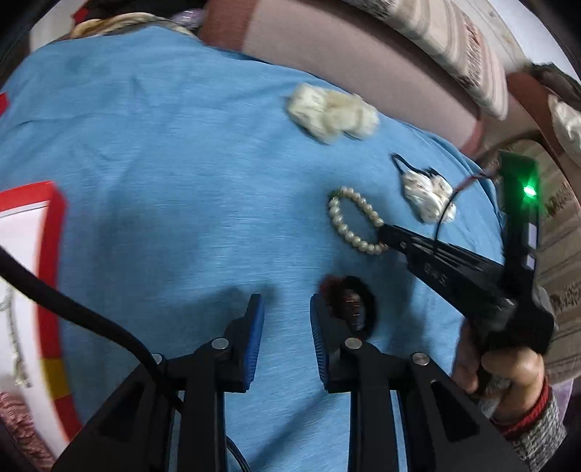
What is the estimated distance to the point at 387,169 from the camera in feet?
0.861

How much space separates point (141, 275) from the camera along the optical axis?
0.393 feet

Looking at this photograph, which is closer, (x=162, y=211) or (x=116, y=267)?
(x=116, y=267)

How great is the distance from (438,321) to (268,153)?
0.260 m

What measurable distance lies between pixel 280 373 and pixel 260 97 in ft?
0.931

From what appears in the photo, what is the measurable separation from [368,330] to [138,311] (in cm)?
16.6

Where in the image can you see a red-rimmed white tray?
(29,348)

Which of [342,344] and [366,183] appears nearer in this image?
[342,344]

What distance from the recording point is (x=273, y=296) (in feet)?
0.492

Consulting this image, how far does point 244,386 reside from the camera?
2.52 inches

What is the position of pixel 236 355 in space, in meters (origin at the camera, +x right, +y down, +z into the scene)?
(-0.019, 0.041, 0.073)

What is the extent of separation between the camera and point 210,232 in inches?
5.82

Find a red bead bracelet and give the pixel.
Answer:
[352,301]

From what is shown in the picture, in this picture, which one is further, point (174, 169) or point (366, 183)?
point (366, 183)

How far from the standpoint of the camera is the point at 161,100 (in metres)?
0.173

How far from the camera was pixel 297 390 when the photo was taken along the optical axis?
0.130m

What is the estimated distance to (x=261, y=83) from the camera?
0.246 meters

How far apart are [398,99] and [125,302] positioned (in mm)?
566

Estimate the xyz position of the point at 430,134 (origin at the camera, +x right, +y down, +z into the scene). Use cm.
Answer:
(36.0, -27.7, 43.7)
